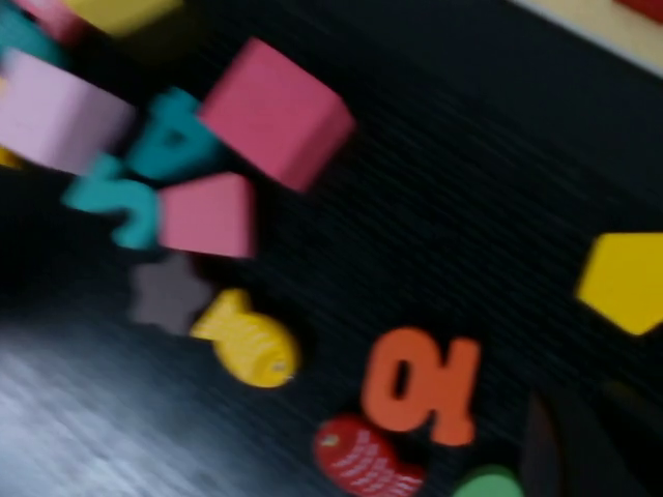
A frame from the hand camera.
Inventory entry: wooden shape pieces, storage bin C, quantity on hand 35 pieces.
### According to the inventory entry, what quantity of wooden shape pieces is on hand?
The quantity on hand is 35 pieces.

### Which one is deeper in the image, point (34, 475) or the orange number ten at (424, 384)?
point (34, 475)

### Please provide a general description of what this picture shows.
The picture shows a slightly blurred view of colourful blocks and small shaped pieces, including a yellow fish, a dark star and an orange number piece, scattered on a dark surface.

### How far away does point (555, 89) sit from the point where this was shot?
245 millimetres

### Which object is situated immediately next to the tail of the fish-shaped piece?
A dark grey star-shaped piece is next to the tail of the fish.

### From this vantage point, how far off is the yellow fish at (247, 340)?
263 millimetres

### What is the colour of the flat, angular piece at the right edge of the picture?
The piece at the right edge is yellow.

